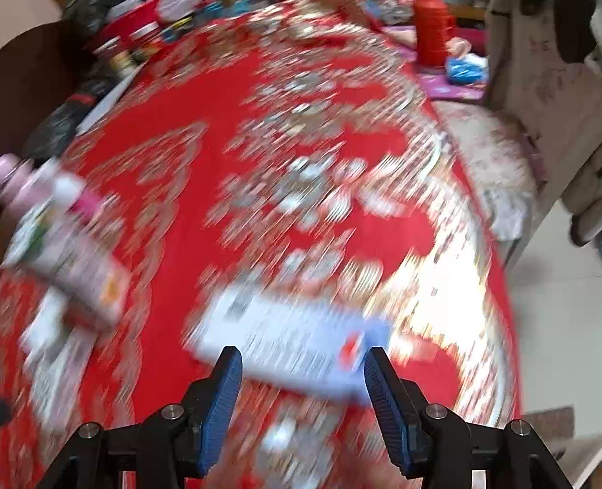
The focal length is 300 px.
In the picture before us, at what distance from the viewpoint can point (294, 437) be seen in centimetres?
14.6

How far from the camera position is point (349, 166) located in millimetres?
252

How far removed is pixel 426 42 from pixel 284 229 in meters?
1.017

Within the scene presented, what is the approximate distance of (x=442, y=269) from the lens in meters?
0.180

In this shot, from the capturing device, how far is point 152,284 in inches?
9.39

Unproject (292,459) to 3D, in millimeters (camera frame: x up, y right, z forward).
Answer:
(-124, -4, 139)

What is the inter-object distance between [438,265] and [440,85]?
949 mm

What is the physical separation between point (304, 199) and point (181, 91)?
43.1 cm

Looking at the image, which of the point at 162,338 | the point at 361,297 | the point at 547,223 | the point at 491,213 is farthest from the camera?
the point at 547,223

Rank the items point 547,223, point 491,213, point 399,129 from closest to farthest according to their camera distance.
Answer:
point 399,129, point 491,213, point 547,223

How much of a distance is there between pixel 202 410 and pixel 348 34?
1.866 ft

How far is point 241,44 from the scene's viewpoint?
20.27 inches

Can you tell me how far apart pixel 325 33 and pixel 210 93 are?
23.4cm

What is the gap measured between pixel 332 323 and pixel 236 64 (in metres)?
0.537

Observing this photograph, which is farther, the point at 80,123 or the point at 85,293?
the point at 80,123

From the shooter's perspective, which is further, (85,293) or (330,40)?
(330,40)

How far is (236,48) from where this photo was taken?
20.54 inches

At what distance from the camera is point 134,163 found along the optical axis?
379 mm

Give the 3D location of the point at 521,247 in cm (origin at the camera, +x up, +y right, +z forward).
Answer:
(1.2, 59.0, 63.8)

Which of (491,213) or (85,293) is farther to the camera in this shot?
(491,213)

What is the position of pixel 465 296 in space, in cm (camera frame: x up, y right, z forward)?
(-3.0, 10.5, 16.7)

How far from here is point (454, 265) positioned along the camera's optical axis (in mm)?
180

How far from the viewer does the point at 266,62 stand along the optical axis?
451 mm
